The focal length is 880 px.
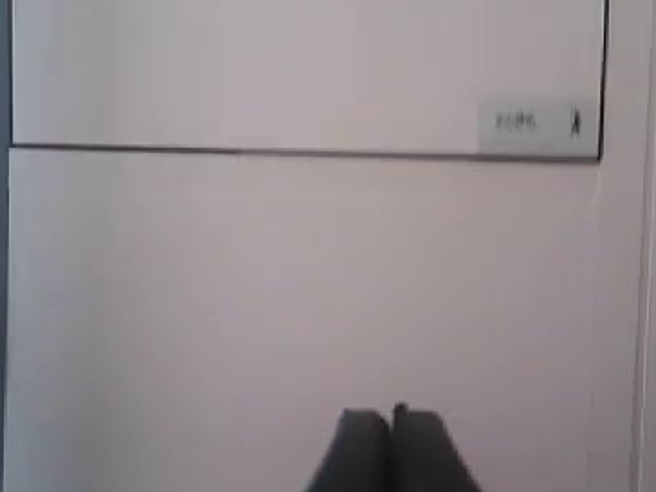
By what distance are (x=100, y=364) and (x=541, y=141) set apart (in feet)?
2.106

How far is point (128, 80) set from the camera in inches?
45.80

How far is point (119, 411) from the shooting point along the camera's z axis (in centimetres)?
117.8

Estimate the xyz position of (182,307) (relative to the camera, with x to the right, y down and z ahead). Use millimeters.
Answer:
(-188, 80, 1168)

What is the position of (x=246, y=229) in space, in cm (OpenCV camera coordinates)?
(-10.6, -2.1, 116.0)

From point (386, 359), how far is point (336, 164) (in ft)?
0.856

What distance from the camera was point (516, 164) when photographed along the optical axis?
1129mm

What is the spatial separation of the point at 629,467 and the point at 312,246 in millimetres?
496

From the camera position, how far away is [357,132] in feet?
3.759

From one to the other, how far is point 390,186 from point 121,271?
0.366m

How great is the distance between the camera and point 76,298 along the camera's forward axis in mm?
1179

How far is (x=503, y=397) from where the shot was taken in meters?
1.134

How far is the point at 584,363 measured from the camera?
1.125 meters

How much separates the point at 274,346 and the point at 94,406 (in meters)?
0.247

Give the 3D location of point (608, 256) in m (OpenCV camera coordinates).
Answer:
(0.359, 0.014, 1.119)

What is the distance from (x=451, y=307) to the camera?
1139 millimetres

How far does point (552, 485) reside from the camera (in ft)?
3.704

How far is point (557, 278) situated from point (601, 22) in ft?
1.089
